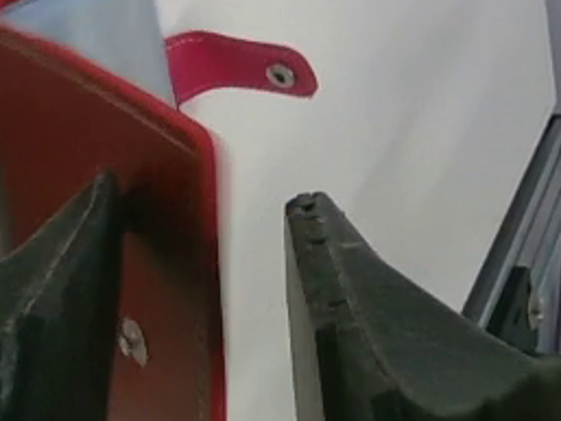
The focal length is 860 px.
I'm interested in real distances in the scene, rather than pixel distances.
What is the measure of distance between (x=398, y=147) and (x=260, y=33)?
0.142 m

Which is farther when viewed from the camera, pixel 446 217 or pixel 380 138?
pixel 446 217

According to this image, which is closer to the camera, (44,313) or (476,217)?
(44,313)

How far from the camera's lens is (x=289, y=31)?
12.88 inches

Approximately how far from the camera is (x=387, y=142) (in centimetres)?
41.6

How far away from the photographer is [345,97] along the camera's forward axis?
0.374 m

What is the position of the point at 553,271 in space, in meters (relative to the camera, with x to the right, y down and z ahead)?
(0.220, 0.048, 0.709)

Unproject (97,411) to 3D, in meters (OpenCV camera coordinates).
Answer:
(-0.025, 0.027, 0.119)

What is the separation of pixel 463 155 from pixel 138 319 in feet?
1.291

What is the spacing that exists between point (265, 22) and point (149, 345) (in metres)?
0.181

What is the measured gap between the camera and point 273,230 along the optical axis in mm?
326

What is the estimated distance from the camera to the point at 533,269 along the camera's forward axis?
0.651 metres

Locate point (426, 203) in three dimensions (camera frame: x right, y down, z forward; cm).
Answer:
(7.9, -0.4, 46.8)

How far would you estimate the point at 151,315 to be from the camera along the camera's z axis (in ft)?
0.500

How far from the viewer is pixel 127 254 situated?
15.5 cm

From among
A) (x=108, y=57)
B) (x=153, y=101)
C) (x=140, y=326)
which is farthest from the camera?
(x=108, y=57)

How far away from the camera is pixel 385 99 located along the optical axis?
16.26 inches

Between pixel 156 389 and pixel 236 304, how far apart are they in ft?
0.478

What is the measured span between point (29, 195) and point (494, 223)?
17.36 inches

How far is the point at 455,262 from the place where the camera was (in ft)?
1.684

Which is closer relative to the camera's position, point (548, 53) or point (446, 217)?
point (446, 217)

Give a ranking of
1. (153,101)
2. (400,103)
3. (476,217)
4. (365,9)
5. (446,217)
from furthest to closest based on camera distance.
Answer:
(476,217) > (446,217) > (400,103) > (365,9) > (153,101)

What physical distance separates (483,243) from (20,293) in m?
0.490
